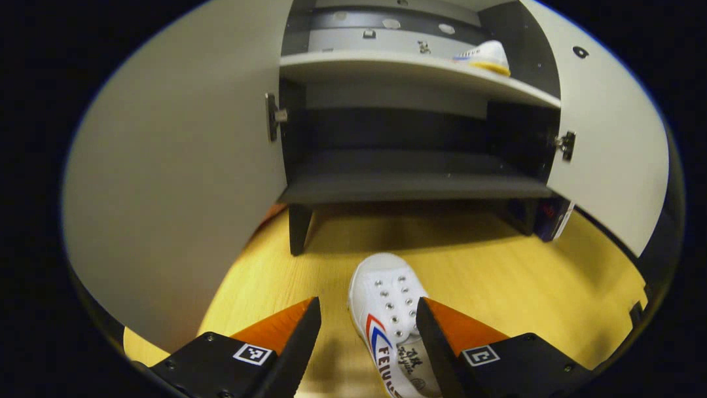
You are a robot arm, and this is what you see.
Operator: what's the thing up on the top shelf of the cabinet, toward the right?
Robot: a white shoe
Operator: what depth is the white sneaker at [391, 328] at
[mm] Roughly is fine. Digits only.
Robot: 149
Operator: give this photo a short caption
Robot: robot gripper at an open cabinet
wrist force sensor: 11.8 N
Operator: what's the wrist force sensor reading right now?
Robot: the wrist force sensor reads 11.8 N.
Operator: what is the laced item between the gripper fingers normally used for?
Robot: wearing on your foot
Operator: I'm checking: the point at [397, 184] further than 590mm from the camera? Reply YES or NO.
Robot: NO.
